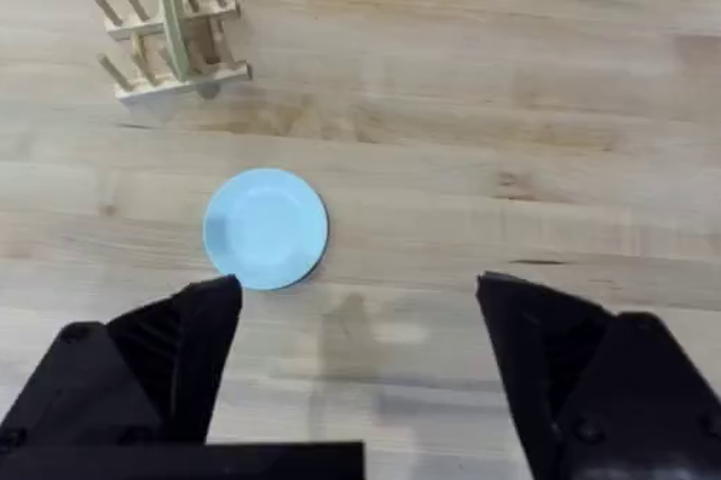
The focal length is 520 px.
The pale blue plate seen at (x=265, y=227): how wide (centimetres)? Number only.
11.7
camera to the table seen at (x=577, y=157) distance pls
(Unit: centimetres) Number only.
49.9
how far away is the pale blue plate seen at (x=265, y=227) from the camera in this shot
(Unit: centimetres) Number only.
48.4
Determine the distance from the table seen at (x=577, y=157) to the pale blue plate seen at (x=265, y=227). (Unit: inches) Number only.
12.0
